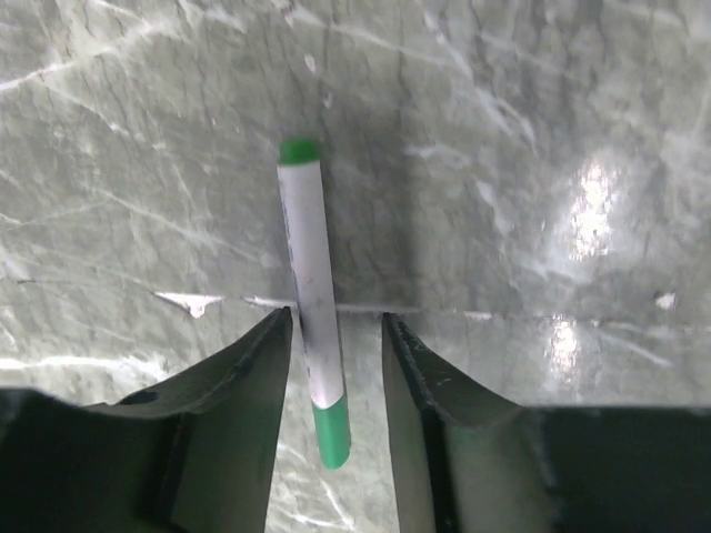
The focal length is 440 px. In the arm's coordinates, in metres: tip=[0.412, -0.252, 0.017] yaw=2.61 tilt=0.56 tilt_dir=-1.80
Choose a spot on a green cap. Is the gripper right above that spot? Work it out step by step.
Green cap: pixel (330, 435)
Spot straight below the gripper: (336, 320)
Gap right in the image ~ -0.001 m
Gap up in the image ~ -0.042 m
Image right, in the arm's axes = (cos(yaw), sin(yaw)) = (cos(2.61), sin(2.61)) = (-0.862, 0.507)
Image up, in the arm's axes = (-sin(yaw), cos(yaw)) = (-0.507, -0.862)
Move = gap right * image right + gap up * image up = -0.001 * (-0.862, 0.507) + (-0.042) * (-0.507, -0.862) = (0.022, 0.036) m
Goal = tip + move = (0.412, -0.252) + (0.022, 0.036) = (0.434, -0.216) m
Distance to move = sqrt(0.022**2 + 0.036**2) = 0.042 m
Lined up (within 0.02 m)? 0.042 >= 0.02, so no
